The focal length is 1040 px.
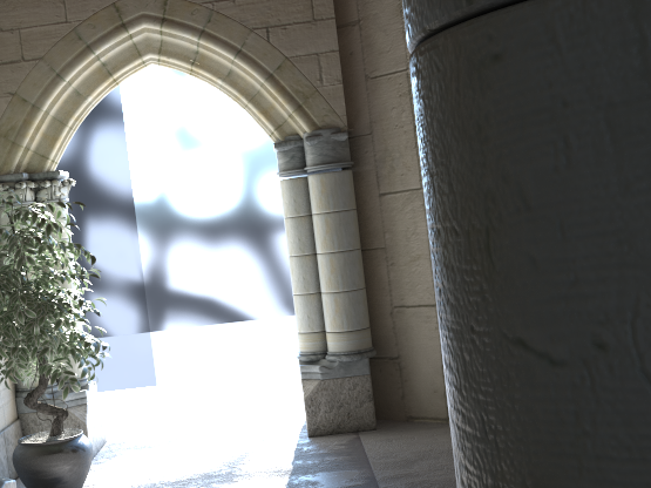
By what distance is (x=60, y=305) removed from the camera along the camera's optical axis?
188 inches

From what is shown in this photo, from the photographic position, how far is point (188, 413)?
734cm

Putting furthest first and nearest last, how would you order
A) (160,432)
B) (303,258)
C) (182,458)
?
(160,432), (303,258), (182,458)

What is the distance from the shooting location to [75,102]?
6.14m

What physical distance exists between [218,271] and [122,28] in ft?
7.97

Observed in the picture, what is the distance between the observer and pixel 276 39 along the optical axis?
604cm

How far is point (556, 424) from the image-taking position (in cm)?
43

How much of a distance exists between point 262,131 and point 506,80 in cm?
753

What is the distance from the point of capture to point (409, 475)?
4.91 metres

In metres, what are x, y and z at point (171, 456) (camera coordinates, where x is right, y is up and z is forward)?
(-0.88, -1.22, 5.88)

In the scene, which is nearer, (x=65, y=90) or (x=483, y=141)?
(x=483, y=141)

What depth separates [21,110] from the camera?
5966 millimetres

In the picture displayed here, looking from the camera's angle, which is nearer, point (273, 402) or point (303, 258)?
point (303, 258)

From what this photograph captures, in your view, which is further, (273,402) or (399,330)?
(273,402)

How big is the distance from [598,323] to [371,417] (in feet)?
18.8

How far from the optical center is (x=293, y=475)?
16.8 feet

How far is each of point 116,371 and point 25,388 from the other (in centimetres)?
620

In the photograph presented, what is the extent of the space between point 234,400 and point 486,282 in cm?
738

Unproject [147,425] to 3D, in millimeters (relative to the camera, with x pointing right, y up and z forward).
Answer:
(-1222, -1245, 7020)

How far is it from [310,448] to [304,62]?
220 cm

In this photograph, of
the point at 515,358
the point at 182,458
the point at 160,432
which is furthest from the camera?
the point at 160,432

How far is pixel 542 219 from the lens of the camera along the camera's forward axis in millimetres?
429

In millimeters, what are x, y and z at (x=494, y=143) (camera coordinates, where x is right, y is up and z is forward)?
(70, 42, 445)
